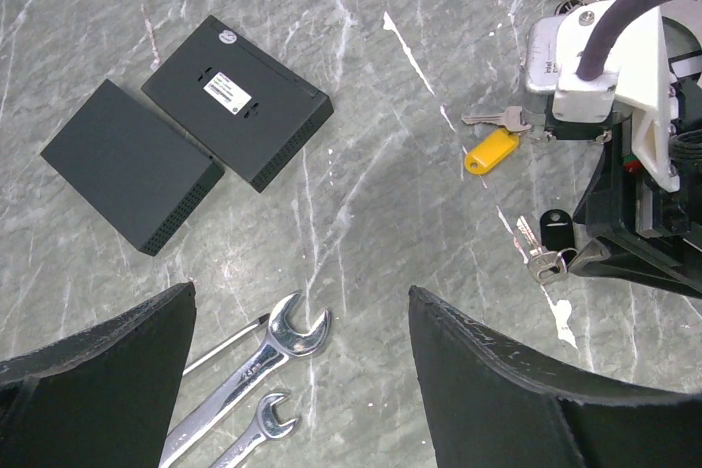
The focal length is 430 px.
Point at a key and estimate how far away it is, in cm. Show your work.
Location: (508, 119)
Edge pixels: (462, 119), (522, 119)
Span in pixels = 522 - 462 = 60 px
Real span ≈ 4.6 cm
Depth = focal length · real span / span in pixels = 430 · 4.6 / 60 = 33.0 cm
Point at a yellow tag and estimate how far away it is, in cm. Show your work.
Location: (500, 144)
Edge pixels: (468, 170), (512, 134)
Span in pixels = √((512 - 468)² + (170 - 134)²) = 57 px
Real span ≈ 4.5 cm
Depth = focal length · real span / span in pixels = 430 · 4.5 / 57 = 33.9 cm
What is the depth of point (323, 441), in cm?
32.0
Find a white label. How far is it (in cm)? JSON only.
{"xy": [220, 87], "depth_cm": 38.9}
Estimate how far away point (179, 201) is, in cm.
37.0
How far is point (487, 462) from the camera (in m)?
0.080
